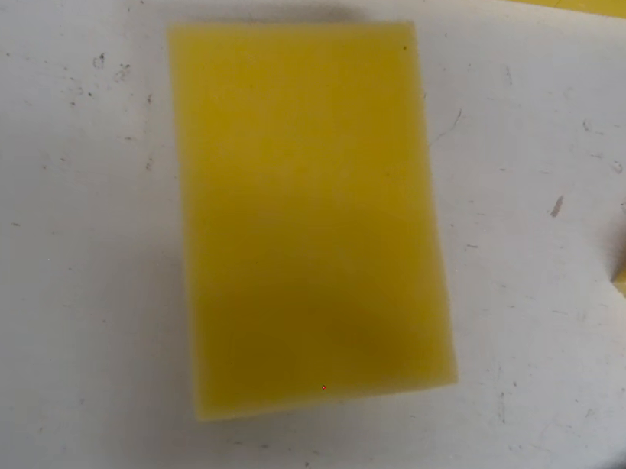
Between the yellow block at pixel [310, 217] and pixel [485, 1], what's the distance in mm? A rough figure will do. Reply in plain English. 113 millimeters
Between pixel [520, 434] and pixel [620, 184], what's the distance in mm? A rough figure will do. Reply in plain English. 94 millimeters
Between pixel [143, 386] and pixel [287, 53], what's the distance in mm? A rough figure will do. Reply in plain English. 99 millimeters
Between pixel [227, 405] and pixel [445, 404], what's the distance in mm? A rough figure will do. Reply in plain English. 76 millimeters
Please report the distance between the lens and pixel [445, 404]. I need it in mm. A rough figure will do. Reply in plain English. Depth: 165 millimeters.
Guess how far the yellow block at pixel [310, 217] is from the lens. I need it in mm. A rough figure will do. Reply in plain English. Estimated at 138 millimeters.
What's the camera's distance to pixel [485, 1] in mm? A rough figure will do. Reply in plain English. Roughly 193 millimeters.
Distance of pixel [287, 53] from the lens in mm? A rough figure will do. Reply in plain English. Approximately 144 millimeters.
